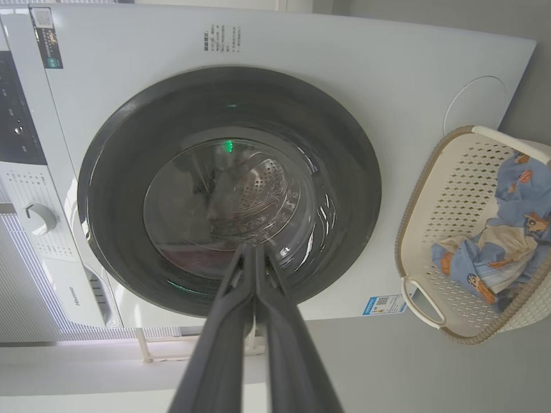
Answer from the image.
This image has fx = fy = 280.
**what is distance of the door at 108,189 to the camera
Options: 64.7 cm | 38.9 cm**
38.9 cm

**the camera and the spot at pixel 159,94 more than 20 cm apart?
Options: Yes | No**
Yes

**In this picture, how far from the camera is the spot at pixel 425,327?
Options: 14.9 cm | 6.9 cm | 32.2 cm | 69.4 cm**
69.4 cm

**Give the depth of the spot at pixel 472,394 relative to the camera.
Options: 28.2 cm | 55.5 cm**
55.5 cm

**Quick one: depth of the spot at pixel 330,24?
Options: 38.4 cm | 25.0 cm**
38.4 cm

